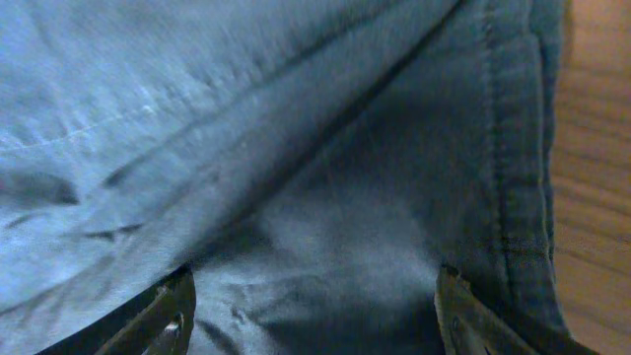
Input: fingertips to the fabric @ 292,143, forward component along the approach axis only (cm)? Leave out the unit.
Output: 4.2
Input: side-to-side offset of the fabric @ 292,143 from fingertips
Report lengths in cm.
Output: 0.8 left
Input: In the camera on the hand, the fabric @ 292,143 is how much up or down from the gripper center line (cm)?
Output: 3.2 up
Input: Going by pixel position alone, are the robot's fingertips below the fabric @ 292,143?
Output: yes
